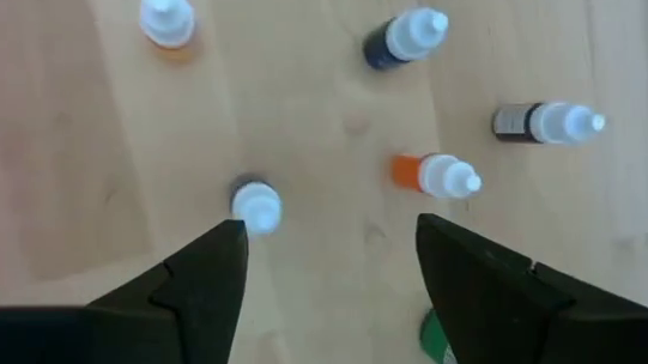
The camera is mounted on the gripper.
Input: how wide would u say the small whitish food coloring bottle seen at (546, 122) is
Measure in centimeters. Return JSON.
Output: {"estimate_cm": 1.8}
